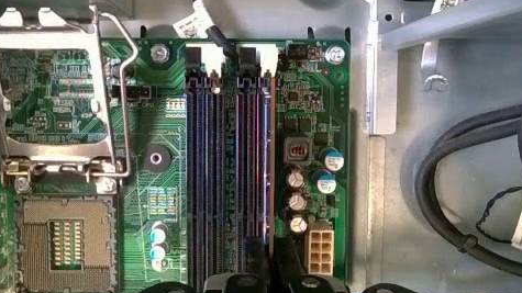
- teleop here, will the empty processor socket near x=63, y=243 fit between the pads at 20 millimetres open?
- no
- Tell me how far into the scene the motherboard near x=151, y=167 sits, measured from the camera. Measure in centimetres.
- Roughly 18 centimetres.
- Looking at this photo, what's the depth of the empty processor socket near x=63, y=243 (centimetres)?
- I'd estimate 18 centimetres.
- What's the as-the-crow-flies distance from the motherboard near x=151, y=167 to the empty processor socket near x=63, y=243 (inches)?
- 2 inches or so.
